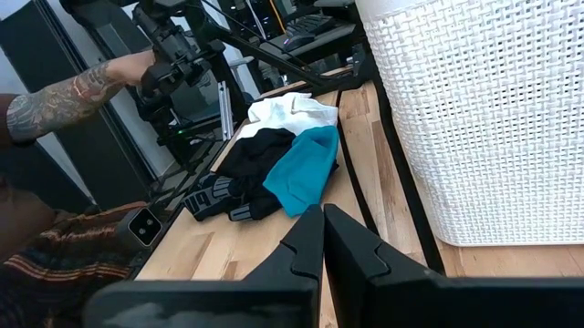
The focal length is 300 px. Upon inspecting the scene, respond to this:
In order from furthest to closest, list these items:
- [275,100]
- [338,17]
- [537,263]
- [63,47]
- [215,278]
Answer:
1. [63,47]
2. [338,17]
3. [275,100]
4. [215,278]
5. [537,263]

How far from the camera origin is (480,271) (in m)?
0.223

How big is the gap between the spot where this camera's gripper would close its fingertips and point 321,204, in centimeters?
26.0

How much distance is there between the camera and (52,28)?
80.42 inches

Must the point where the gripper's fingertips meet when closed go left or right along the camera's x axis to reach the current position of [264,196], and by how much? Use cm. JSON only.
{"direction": "left", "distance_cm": 5.3}

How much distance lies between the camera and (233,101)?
735mm

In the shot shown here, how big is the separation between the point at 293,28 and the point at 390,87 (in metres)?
1.062

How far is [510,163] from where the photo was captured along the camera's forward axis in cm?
18.2

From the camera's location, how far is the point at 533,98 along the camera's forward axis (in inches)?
6.13

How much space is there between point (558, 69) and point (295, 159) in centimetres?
28.0

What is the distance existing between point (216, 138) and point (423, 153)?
626 mm

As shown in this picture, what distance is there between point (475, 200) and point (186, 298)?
22.1cm

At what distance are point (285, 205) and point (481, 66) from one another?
264mm

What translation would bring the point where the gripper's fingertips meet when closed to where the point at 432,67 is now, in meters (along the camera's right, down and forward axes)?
(0.062, -0.071, 0.049)

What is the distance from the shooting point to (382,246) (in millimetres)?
70

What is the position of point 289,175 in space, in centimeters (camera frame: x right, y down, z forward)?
(-0.9, 1.4, 38.3)

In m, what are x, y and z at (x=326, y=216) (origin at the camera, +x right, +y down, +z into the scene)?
(0.009, 0.016, 0.091)

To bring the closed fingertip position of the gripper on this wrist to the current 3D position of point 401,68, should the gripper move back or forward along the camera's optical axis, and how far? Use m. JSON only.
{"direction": "forward", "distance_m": 0.055}

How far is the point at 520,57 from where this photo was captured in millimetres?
146

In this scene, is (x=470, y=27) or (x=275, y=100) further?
(x=275, y=100)

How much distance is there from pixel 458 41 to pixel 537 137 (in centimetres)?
7.6

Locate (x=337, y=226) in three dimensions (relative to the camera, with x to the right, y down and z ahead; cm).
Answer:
(1.1, 1.7, 8.3)

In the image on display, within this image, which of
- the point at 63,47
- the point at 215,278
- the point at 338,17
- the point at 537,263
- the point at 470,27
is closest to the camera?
the point at 470,27

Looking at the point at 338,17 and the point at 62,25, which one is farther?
the point at 62,25

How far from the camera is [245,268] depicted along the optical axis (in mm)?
324

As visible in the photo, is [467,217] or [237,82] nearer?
[467,217]

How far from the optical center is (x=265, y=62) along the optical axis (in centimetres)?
70.1
